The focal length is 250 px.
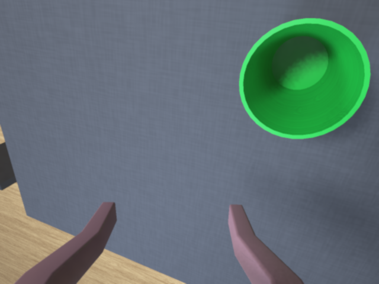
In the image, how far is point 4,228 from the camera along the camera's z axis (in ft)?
6.829

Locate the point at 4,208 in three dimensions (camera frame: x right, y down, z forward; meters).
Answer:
(-1.420, 0.510, 1.941)

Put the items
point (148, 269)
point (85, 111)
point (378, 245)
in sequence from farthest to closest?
point (148, 269) → point (85, 111) → point (378, 245)

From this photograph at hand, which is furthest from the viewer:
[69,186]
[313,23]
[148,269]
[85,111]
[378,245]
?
[148,269]

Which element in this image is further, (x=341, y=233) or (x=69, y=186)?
(x=69, y=186)

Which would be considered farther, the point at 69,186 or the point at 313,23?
the point at 69,186

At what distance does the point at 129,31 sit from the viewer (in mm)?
322

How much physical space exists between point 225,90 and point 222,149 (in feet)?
0.262

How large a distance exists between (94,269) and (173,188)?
1769mm

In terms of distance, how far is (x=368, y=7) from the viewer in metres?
0.229

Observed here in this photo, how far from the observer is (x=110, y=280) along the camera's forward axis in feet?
5.892

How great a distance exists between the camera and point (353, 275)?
1.144 feet

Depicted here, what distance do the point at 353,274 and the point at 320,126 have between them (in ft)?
0.908

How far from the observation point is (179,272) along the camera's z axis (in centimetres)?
48.7

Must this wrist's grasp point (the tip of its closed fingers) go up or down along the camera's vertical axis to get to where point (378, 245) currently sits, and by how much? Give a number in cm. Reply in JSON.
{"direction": "down", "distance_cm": 9.0}

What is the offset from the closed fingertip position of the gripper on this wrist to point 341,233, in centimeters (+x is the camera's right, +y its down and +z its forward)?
(20.7, 7.9, 18.7)

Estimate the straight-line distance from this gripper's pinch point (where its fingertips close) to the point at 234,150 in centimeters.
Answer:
20.8

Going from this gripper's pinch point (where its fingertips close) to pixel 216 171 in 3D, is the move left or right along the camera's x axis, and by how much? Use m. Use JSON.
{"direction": "right", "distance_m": 0.048}

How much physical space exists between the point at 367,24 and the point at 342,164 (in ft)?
0.484

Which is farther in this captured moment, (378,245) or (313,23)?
(378,245)

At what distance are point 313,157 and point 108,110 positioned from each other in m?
0.293

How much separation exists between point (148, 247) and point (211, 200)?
0.192 metres

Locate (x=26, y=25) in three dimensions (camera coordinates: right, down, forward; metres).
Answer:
(-0.243, -0.174, 0.378)

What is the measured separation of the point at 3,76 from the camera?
1.450 feet

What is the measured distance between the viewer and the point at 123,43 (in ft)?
1.088

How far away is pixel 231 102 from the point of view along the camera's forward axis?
1.021ft

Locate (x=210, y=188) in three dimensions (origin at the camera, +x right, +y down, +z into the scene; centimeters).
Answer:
(3.2, 6.9, 37.7)
